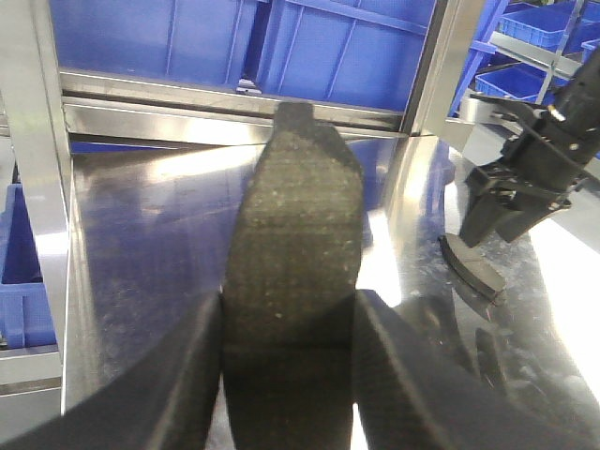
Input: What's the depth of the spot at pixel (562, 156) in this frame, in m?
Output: 0.401 meters.
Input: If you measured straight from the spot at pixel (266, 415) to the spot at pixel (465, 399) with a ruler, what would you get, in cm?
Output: 5.9 centimeters.
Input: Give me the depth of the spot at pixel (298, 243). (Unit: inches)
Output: 4.2 inches.
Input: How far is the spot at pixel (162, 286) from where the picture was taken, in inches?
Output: 17.4 inches.
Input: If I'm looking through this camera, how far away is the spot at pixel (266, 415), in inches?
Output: 4.5 inches.
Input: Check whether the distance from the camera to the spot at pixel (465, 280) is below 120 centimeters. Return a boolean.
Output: True
